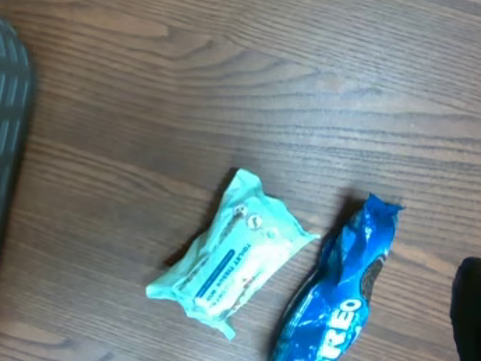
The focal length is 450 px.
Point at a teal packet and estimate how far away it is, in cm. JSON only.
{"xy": [254, 237], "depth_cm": 35.6}
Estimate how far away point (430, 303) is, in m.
0.386
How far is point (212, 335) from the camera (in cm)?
39.3
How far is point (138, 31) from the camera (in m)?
0.392
